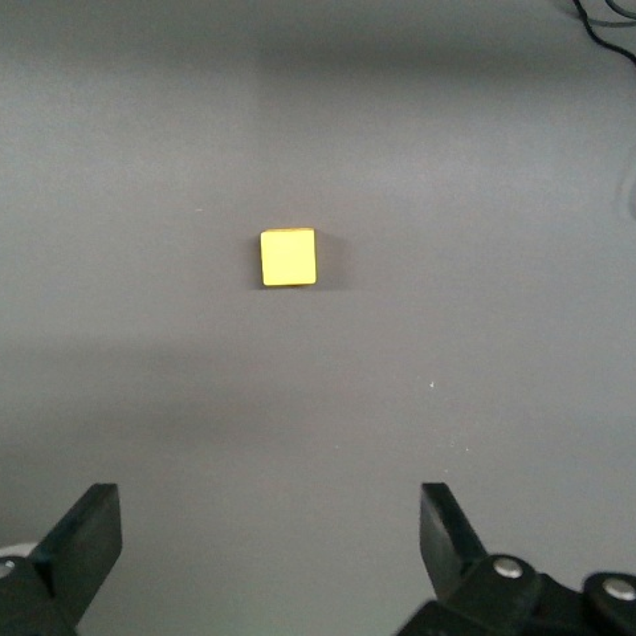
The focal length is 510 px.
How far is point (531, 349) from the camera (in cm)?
54.7
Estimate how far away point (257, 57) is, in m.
0.50
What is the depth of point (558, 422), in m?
0.56
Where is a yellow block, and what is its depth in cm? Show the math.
Position in the image: (288, 255)
Edges: (287, 229), (289, 285)
Apparent span = sqrt((289 - 287)^2 + (285 - 229)^2) = 56 px
Real span: about 5.2 cm
Distance = focal length * real span / apparent span = 510 * 5.2 / 56 = 47.4 cm
